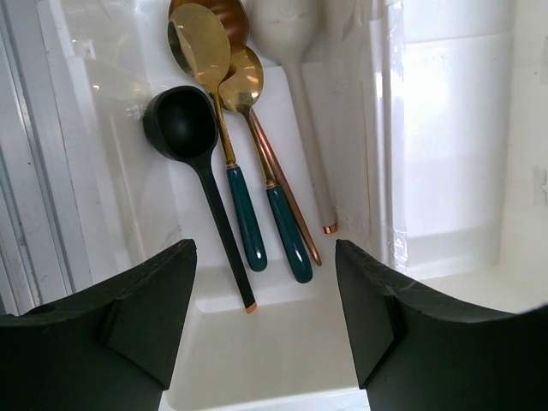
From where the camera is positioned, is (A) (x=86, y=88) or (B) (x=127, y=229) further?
(B) (x=127, y=229)

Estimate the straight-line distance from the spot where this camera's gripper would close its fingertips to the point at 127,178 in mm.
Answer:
84

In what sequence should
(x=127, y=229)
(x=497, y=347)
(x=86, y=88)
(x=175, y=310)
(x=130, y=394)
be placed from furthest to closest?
(x=127, y=229), (x=86, y=88), (x=175, y=310), (x=130, y=394), (x=497, y=347)

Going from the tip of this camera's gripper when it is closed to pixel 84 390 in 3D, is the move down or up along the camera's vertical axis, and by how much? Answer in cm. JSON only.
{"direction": "down", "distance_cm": 2.1}

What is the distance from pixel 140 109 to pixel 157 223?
0.238ft

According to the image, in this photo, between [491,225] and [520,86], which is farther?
[491,225]

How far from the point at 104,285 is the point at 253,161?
16.6 centimetres

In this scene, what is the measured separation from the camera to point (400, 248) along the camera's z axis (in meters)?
0.17

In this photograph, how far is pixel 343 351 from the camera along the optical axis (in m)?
0.23

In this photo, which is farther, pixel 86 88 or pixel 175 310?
pixel 86 88

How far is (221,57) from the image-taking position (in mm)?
210

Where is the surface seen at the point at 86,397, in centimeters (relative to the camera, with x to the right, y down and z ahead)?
(-4.0, 4.0, 7.0)

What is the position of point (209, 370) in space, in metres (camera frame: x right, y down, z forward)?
(-0.045, 0.107, 0.223)

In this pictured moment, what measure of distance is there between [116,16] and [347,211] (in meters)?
0.19

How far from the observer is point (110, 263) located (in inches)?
10.42

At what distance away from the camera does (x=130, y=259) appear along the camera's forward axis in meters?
0.17

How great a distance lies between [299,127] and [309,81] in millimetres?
32

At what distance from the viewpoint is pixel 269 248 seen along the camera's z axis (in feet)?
0.87

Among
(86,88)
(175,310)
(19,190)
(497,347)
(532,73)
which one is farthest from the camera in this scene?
(19,190)

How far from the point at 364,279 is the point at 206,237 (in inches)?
7.13

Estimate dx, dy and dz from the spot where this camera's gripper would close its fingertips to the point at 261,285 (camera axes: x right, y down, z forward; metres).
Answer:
(-0.006, 0.045, 0.125)

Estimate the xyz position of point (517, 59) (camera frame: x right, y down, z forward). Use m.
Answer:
(0.175, -0.109, 0.240)

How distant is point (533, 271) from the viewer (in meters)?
0.26

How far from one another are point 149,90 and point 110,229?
113mm

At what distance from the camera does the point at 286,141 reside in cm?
24.5

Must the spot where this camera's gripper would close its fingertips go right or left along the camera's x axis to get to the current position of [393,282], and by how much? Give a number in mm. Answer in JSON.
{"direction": "right", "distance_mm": 38}

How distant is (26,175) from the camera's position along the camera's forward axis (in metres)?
0.26
